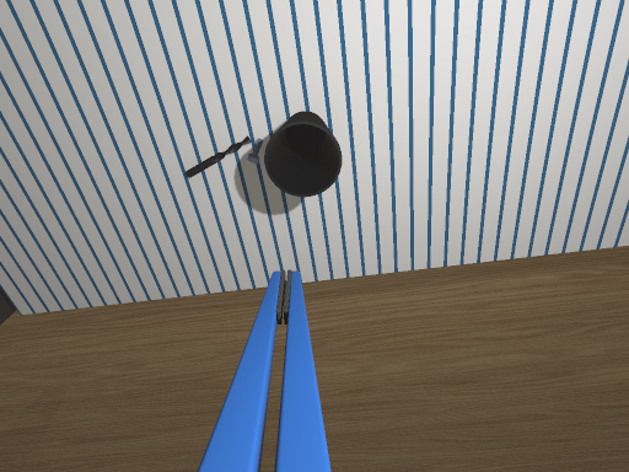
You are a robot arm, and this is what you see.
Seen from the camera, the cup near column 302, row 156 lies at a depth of 47.4 centimeters.
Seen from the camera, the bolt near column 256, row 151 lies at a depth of 47.5 centimeters.
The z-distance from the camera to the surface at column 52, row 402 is 178.3 centimeters.
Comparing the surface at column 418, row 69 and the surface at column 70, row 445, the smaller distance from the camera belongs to the surface at column 418, row 69.
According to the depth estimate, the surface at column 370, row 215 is 53.3 centimeters from the camera.
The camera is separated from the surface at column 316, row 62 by 43.2 centimeters.
